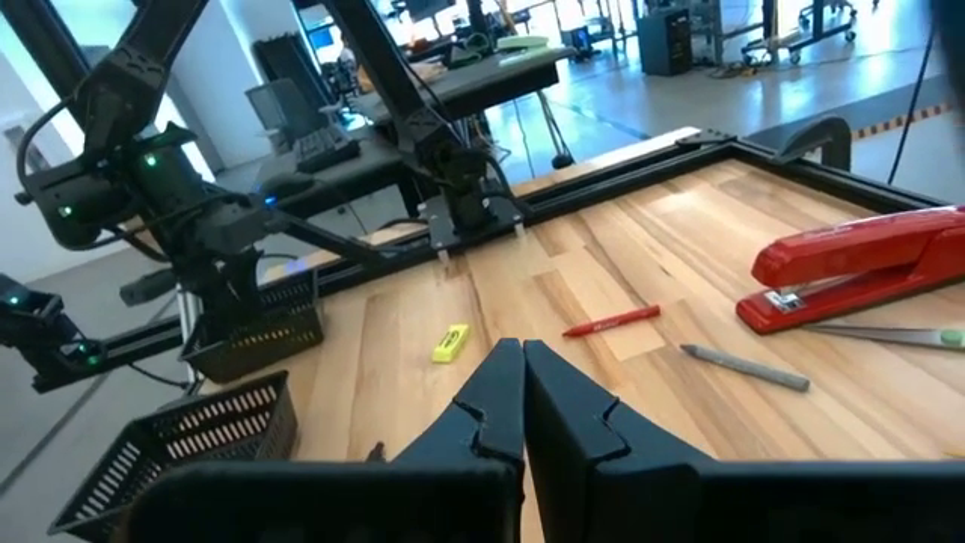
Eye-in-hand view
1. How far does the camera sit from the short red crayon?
approximately 43.3 centimeters
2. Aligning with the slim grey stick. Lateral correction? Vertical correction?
right by 17.9 centimeters and down by 12.6 centimeters
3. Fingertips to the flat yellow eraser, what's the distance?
approximately 37.6 centimeters
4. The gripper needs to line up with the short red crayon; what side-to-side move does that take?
right by 10.8 centimeters
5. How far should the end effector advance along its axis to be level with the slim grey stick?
approximately 20.1 centimeters
